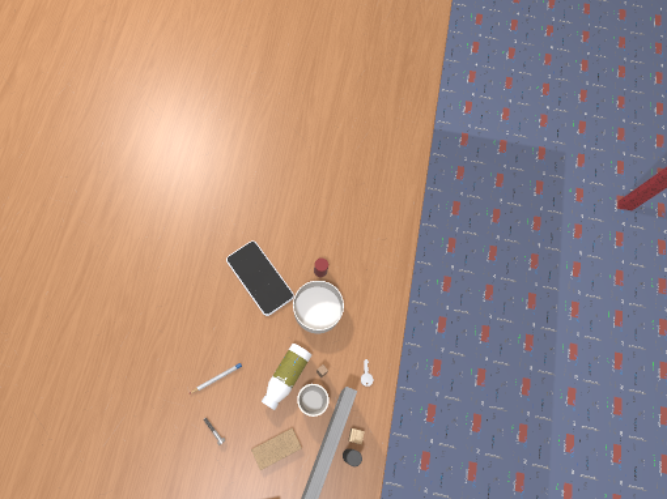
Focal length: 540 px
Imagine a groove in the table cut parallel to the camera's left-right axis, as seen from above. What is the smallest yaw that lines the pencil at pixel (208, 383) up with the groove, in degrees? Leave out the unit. 31
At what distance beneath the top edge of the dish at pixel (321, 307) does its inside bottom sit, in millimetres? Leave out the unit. 40
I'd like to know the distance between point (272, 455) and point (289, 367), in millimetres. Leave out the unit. 159
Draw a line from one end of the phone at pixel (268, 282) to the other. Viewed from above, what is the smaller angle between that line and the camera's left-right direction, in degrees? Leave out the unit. 53
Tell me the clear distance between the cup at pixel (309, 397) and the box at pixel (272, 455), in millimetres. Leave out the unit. 35
